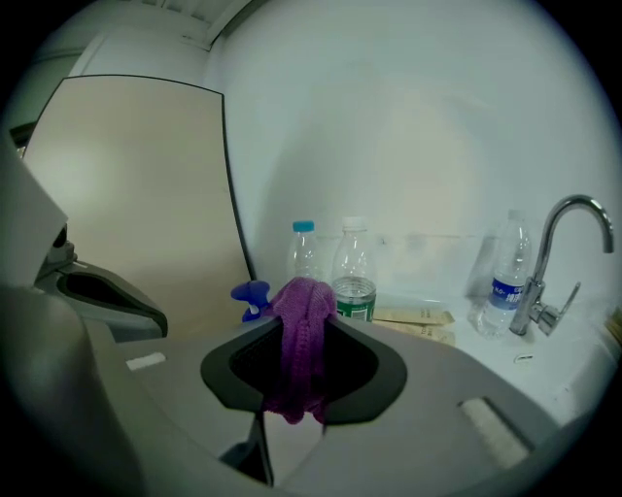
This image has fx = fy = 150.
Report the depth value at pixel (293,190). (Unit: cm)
41.2 centimeters.
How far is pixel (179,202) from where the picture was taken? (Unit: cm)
41.5 centimeters.
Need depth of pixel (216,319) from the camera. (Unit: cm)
46.0 centimeters.
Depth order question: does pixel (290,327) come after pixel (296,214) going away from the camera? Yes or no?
No.
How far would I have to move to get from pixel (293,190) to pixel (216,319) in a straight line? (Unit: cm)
53.8 centimeters.
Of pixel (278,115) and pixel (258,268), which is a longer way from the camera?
Pixel (258,268).
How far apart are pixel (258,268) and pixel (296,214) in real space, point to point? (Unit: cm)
30.8 centimeters.
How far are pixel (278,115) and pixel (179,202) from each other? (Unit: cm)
46.1 centimeters.
